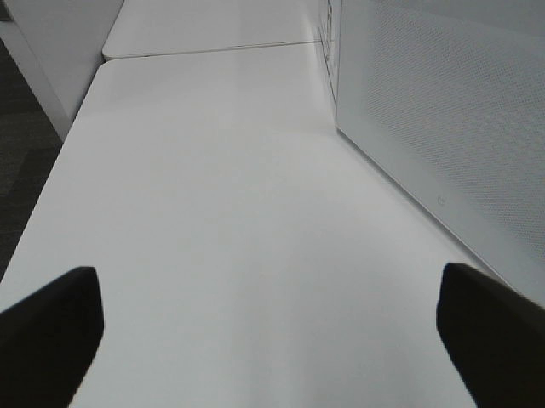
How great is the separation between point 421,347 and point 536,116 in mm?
199

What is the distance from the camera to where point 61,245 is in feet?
1.48

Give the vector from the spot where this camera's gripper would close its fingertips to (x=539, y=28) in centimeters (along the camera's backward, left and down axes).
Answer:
(-13.0, -15.9, -12.5)

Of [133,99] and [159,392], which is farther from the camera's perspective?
[133,99]

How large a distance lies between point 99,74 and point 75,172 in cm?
22.4

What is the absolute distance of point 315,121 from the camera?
0.55 metres

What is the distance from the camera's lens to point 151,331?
379 millimetres

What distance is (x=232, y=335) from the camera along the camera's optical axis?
0.37m

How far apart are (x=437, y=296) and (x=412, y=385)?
8.4cm

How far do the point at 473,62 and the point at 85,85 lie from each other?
1.829 feet

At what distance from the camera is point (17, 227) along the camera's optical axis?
1355 millimetres

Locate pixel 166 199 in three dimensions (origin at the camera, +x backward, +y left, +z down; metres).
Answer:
(-0.484, 0.120, 0.016)

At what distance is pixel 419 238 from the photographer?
0.42 meters

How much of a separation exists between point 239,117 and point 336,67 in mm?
152

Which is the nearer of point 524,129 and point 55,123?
point 524,129

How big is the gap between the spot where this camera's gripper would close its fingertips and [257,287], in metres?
0.29

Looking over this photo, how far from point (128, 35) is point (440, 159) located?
60.6 centimetres

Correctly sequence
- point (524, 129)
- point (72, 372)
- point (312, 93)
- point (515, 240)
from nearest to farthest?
point (72, 372) < point (524, 129) < point (515, 240) < point (312, 93)

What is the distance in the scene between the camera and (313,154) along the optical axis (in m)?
0.51

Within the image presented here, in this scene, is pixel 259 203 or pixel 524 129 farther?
pixel 259 203

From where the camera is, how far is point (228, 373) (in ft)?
1.14

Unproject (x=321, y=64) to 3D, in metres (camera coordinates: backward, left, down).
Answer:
(-0.641, -0.077, -0.185)

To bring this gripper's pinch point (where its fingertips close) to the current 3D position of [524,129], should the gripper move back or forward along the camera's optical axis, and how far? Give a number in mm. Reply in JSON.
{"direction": "forward", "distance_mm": 168}

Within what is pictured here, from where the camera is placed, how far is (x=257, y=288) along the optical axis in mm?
398

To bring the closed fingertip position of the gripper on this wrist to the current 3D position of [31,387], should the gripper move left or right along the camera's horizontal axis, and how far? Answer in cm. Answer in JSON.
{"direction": "left", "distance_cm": 4.9}

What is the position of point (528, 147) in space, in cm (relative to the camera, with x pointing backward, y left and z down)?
(-29.2, -17.7, -2.6)

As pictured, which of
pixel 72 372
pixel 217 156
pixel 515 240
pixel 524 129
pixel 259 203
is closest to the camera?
pixel 72 372
